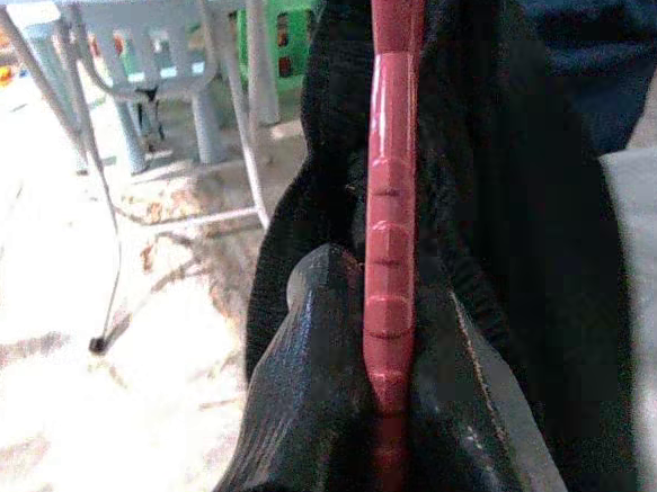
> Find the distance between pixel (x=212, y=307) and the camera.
I'd say 104 cm.
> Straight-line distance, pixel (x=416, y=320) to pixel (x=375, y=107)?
That's roughly 3 cm.
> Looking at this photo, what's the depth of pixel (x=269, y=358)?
6 cm.
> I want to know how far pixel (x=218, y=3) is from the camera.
Around 91 cm.
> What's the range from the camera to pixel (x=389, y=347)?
Around 6 cm.
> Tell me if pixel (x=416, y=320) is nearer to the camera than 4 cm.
nope
